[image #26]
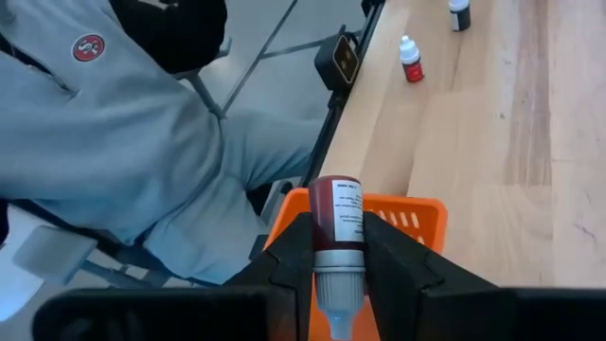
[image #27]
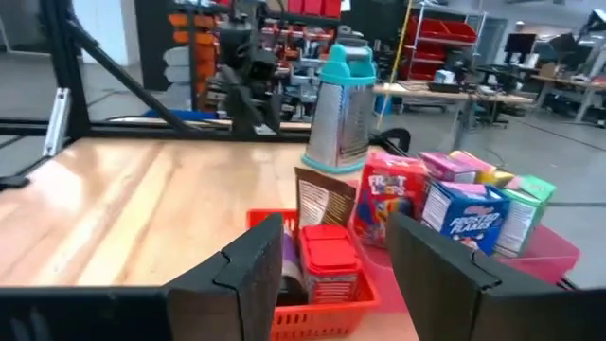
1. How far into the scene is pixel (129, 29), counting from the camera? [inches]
about 180.2 inches
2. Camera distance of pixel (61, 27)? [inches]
about 23.2 inches
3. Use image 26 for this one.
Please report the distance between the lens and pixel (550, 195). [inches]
about 7.9 inches
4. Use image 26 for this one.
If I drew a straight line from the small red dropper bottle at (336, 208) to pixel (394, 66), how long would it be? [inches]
about 12.0 inches
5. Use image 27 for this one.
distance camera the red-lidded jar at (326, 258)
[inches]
about 10.4 inches
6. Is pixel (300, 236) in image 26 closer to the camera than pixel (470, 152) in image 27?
yes
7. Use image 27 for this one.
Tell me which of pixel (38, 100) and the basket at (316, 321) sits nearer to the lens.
the basket at (316, 321)
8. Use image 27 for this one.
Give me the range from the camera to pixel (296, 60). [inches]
about 90.6 inches
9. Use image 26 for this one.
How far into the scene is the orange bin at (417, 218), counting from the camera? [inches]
about 7.4 inches
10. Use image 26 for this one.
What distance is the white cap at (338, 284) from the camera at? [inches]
about 3.5 inches
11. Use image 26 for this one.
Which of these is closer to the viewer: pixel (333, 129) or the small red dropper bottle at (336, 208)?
the small red dropper bottle at (336, 208)
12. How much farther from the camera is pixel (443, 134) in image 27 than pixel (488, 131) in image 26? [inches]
158.7 inches
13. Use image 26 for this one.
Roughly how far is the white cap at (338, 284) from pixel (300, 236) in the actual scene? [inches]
about 0.8 inches
